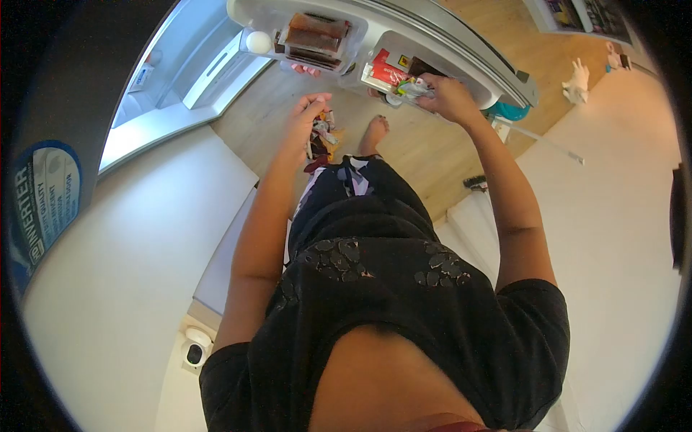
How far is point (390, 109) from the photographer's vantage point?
1055mm

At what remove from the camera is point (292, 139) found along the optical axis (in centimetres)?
30.7

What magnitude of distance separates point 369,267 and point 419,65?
15.19 inches

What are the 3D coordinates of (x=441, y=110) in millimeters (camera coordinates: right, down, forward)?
(150, -174, 303)

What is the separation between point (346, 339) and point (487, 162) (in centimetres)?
31.4

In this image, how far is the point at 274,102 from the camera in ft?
3.226

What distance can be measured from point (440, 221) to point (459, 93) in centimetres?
124.2

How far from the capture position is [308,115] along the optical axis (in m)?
0.306

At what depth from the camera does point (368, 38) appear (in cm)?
23.1

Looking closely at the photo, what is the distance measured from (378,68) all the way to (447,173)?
1.110 metres

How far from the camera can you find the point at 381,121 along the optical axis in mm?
1033

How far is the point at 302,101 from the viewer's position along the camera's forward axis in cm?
31.8

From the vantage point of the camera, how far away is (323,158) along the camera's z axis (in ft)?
1.178

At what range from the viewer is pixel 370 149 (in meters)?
1.089

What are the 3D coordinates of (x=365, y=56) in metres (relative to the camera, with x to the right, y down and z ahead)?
(0.030, -0.278, 0.305)

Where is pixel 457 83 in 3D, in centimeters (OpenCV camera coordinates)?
(17.5, -21.8, 27.4)
